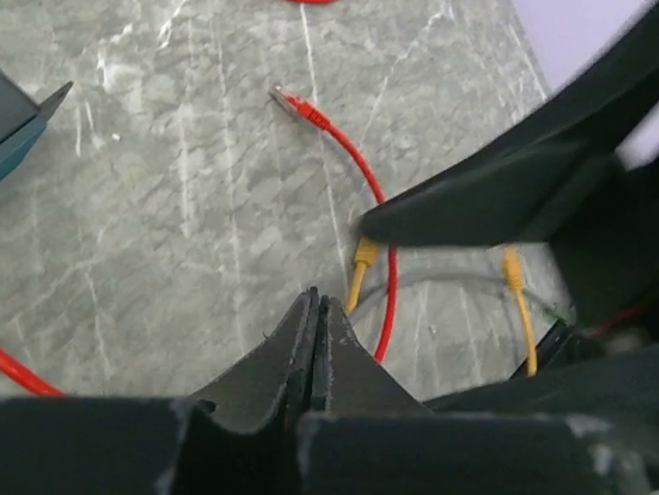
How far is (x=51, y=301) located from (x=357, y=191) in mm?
211

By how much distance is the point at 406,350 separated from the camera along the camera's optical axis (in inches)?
14.55

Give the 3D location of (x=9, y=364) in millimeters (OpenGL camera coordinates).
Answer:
(-113, -41, -195)

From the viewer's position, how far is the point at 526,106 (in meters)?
0.62

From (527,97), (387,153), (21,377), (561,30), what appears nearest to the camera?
(21,377)

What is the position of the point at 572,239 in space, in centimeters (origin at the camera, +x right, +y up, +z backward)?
(8.7, 0.3, -19.5)

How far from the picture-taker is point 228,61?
33.6 cm

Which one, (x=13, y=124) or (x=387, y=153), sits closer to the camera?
(x=13, y=124)

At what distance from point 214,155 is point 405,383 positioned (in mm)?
188

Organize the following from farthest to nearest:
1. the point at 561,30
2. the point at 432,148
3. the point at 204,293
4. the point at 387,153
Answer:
the point at 561,30 > the point at 432,148 > the point at 387,153 > the point at 204,293

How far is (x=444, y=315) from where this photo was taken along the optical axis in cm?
40.8

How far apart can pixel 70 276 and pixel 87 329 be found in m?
0.02

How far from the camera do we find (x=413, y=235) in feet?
0.60

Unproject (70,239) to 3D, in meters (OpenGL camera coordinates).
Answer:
(-0.114, 0.003, -0.244)

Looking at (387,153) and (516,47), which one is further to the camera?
(516,47)

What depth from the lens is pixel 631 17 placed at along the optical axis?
628 mm

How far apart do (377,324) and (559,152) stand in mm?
214

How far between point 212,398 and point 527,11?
0.75 meters

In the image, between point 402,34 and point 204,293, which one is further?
point 402,34

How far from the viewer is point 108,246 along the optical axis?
0.26 meters

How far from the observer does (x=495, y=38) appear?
0.62 metres

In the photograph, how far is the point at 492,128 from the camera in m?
0.55

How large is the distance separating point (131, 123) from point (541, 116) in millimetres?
203
